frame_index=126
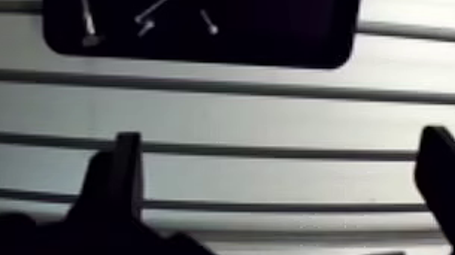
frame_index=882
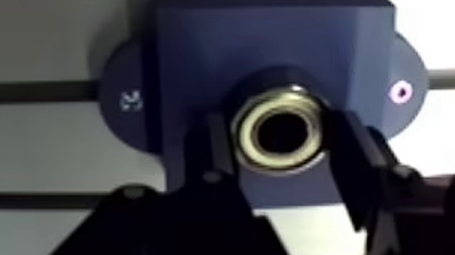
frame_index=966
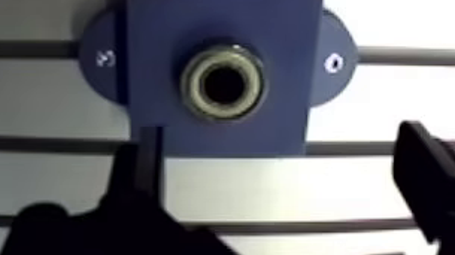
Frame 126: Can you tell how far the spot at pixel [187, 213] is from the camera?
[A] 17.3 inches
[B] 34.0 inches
[A]
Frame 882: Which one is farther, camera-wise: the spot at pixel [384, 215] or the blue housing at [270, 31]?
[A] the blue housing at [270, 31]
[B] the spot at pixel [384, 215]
[A]
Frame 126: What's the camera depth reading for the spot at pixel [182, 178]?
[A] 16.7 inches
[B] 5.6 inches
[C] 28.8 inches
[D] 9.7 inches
[A]
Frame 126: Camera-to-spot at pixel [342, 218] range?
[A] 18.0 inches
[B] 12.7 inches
[A]
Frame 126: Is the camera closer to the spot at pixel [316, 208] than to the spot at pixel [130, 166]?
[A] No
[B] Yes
[A]
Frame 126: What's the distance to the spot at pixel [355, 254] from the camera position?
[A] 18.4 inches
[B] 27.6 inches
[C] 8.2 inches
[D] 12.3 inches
[A]
